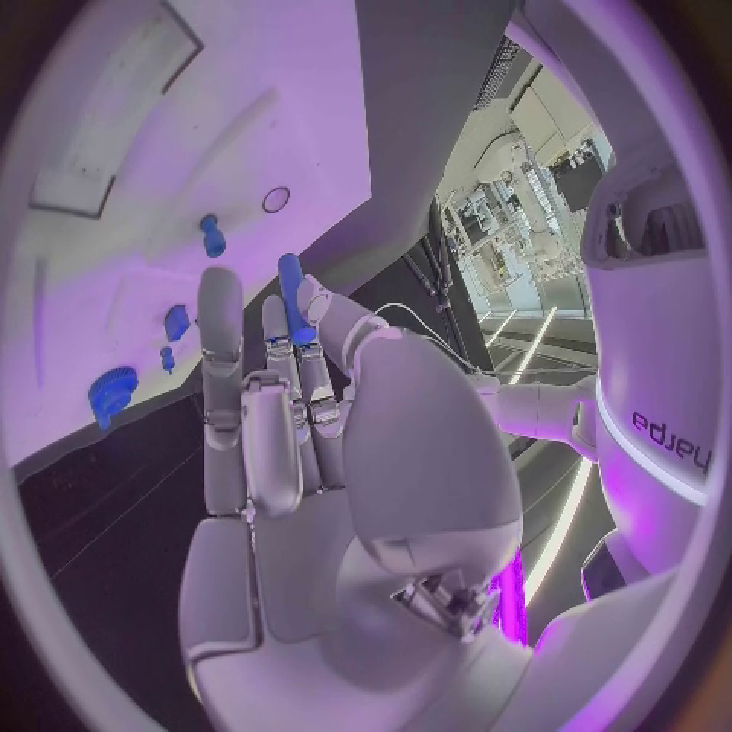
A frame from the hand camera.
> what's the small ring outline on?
The white tabletop
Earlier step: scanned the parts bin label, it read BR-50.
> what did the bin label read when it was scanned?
BR-50
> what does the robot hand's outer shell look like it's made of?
It looks like smooth, hard plastic or painted metal.
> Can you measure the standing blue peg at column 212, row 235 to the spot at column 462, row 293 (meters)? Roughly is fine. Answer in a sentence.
From the standing blue peg at column 212, row 235 to the spot at column 462, row 293 it is 1.40 m.
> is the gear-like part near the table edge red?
No, the gear-like part is blue.
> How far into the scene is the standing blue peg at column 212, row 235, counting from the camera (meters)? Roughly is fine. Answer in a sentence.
The distance between the lens and the standing blue peg at column 212, row 235 is 0.10 m.
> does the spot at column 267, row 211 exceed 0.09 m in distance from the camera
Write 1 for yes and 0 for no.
1
